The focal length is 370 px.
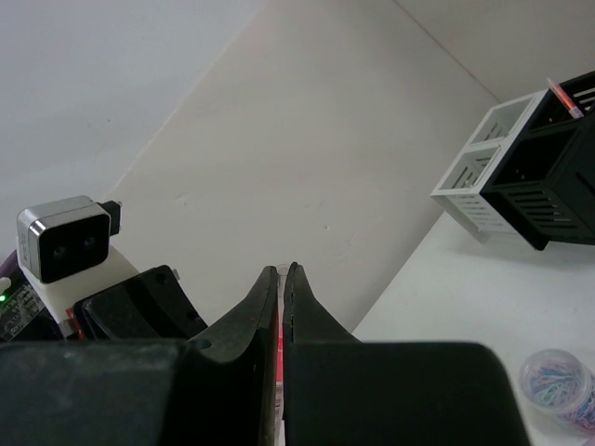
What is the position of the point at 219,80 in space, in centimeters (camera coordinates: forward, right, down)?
(71.0, -15.4, -28.2)

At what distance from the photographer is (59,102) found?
0.67 meters

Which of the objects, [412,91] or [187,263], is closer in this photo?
[187,263]

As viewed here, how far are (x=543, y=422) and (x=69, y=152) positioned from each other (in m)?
0.82

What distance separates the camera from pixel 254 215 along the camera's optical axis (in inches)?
29.18

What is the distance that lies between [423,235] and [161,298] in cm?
68.0

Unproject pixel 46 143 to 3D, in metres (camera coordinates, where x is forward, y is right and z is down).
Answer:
(0.676, -0.472, -0.153)

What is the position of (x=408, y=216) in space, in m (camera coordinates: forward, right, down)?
(0.797, 0.237, -0.021)

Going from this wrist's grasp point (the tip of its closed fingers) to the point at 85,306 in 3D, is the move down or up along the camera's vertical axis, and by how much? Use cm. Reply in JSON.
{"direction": "down", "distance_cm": 2.6}

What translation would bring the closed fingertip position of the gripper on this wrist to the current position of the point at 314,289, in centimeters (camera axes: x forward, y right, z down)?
(62.5, 3.8, 11.5)

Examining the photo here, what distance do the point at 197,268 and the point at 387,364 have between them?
2.408ft

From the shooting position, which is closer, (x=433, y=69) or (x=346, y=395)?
(x=346, y=395)

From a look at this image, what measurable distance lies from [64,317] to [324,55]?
692mm

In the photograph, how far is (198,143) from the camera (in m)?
0.71

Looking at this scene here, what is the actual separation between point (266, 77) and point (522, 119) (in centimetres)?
45.9

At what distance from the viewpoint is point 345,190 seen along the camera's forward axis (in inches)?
30.26

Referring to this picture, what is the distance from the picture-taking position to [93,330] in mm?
204

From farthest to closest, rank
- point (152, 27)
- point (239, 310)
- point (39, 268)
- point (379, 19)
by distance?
point (379, 19) → point (152, 27) → point (39, 268) → point (239, 310)

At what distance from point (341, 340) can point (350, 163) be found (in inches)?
28.25

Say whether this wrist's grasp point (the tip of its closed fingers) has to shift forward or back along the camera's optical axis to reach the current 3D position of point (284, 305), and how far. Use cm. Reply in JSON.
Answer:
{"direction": "back", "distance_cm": 5.0}

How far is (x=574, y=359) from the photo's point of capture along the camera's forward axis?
0.33 meters

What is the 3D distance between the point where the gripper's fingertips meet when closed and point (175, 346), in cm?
11.6

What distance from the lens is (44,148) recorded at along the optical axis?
676 mm

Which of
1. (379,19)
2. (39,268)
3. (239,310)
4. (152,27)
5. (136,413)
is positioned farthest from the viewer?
(379,19)

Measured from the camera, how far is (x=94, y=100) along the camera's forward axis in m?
0.68

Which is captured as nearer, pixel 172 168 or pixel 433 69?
pixel 172 168

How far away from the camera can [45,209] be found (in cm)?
19.6
